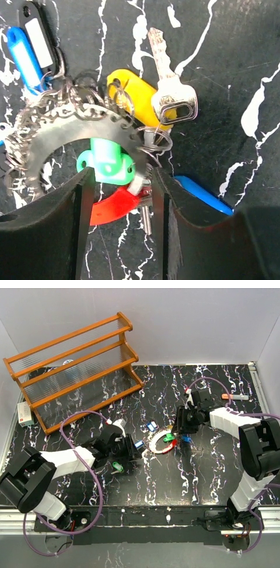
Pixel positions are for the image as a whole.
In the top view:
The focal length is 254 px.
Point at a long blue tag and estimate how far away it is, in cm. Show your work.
Pixel: (24, 55)
Endpoints: (10, 27), (40, 93)
Apparent size = √((40 − 10)² + (93 − 27)²) = 72 px
True size ≈ 4.8 cm
Distance from the camera = focal length × true size ÷ apparent size = 254 × 4.8 ÷ 72 = 16.9 cm
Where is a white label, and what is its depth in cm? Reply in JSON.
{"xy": [39, 36], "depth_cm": 16.8}
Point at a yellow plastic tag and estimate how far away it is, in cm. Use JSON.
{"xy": [135, 94], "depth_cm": 15.2}
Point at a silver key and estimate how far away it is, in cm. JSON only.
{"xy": [170, 87], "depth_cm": 14.3}
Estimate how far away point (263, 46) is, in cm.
11.6
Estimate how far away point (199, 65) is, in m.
0.132
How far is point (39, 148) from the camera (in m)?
0.196
